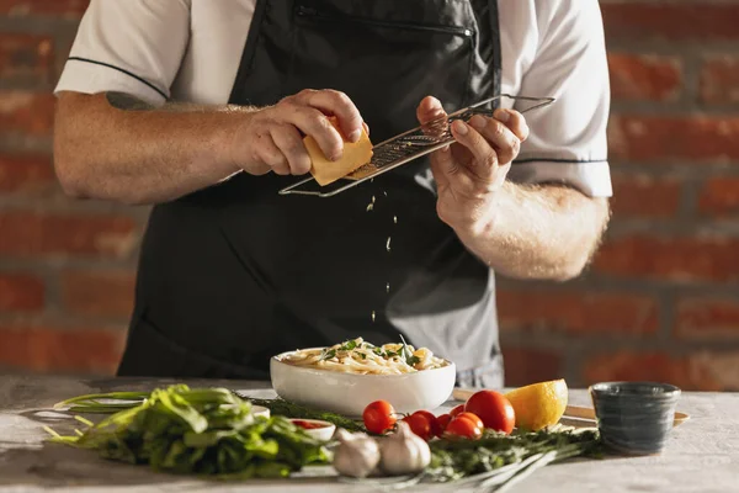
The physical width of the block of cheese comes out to 0.2 feet.
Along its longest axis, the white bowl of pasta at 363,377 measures 0.5 feet.
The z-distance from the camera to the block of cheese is 5.3 feet.
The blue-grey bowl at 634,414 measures 0.2 feet across.
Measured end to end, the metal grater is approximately 0.9 feet.
